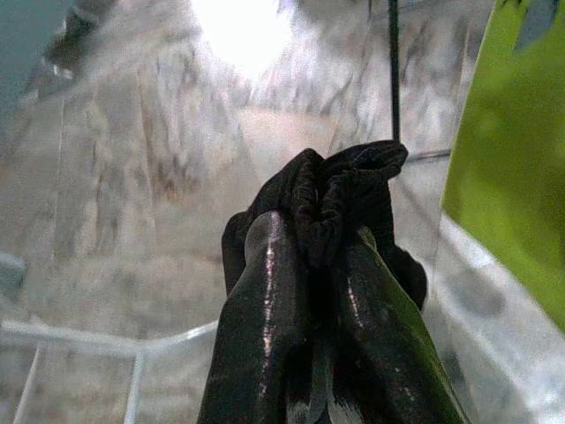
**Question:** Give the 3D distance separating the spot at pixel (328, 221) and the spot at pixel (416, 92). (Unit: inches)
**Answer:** 38.8 inches

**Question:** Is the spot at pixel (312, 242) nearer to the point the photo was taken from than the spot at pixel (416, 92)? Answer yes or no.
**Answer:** Yes

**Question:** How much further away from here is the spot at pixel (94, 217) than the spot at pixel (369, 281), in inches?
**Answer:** 35.9 inches behind.

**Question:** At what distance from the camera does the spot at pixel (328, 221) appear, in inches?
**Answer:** 2.8 inches, roughly.

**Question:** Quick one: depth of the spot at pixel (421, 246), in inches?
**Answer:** Roughly 29.1 inches from the viewpoint.

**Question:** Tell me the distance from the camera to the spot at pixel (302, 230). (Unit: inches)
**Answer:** About 2.8 inches.

